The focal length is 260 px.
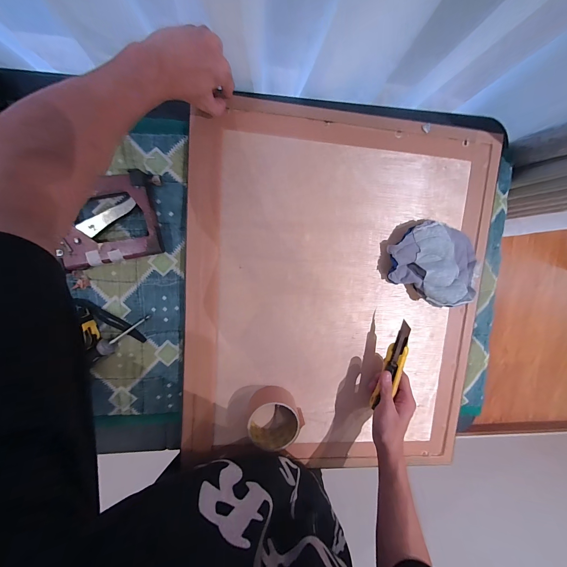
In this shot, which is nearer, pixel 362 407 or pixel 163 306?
pixel 163 306

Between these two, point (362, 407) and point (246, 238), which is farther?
point (362, 407)

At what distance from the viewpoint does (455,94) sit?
49.7 centimetres

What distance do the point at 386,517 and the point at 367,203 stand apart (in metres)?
0.47

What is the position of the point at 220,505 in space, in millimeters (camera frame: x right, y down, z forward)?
(-49, 172, 205)

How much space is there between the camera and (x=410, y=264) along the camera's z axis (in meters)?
0.45

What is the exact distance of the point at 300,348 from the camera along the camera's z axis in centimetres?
45.4

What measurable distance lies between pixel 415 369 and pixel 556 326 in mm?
1549

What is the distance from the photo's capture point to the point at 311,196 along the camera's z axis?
416 mm

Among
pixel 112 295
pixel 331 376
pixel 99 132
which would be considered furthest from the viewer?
pixel 331 376

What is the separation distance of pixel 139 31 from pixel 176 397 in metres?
0.53

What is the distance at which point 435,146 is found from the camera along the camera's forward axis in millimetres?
440

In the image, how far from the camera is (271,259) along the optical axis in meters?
0.43

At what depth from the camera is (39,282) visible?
217 millimetres

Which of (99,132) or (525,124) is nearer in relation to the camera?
(99,132)

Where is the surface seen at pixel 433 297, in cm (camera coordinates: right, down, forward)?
(24.4, 2.2, 43.0)

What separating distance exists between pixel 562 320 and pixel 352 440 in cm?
165.2

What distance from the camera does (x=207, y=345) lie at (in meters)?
0.43

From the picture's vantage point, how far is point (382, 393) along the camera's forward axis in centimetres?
41.5

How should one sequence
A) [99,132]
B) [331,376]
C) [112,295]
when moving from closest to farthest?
[99,132]
[112,295]
[331,376]

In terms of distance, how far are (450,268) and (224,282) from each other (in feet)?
1.21

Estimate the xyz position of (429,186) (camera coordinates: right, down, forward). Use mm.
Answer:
(243, -161, 441)

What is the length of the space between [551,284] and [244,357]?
5.704 ft
